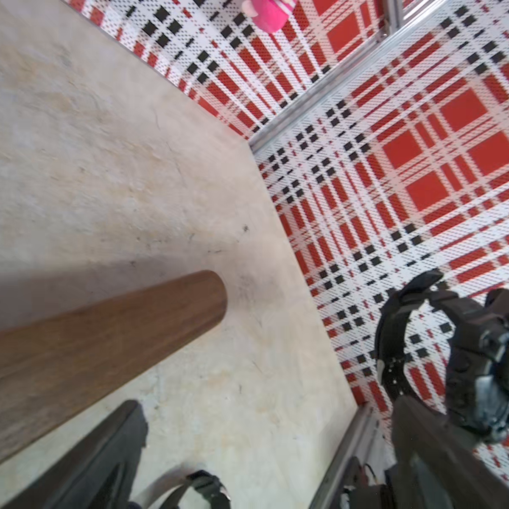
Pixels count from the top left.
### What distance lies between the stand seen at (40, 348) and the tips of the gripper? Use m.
The stand seen at (40, 348) is 0.107 m away.

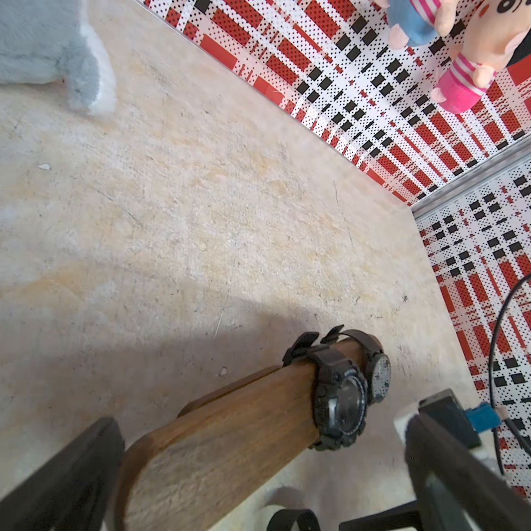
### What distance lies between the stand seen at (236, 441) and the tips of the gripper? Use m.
The stand seen at (236, 441) is 0.082 m away.

